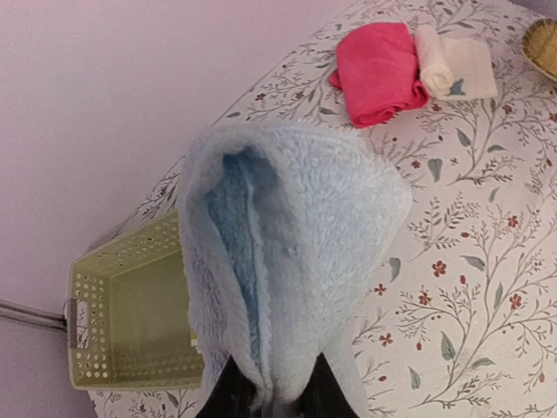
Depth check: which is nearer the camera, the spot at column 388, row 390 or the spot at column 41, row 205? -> the spot at column 388, row 390
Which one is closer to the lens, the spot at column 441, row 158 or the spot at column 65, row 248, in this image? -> the spot at column 441, row 158
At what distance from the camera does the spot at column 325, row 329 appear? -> 2.7 inches
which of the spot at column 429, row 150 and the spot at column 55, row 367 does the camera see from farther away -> the spot at column 55, row 367
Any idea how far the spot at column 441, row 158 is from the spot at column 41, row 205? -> 23.4 inches
